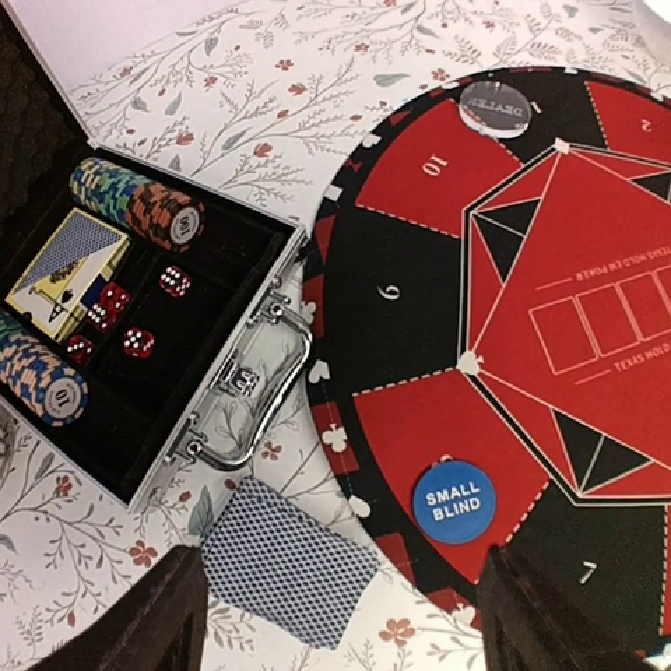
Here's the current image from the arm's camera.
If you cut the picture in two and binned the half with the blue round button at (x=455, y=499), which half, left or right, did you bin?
right
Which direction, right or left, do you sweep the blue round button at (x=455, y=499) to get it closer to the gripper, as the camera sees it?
left
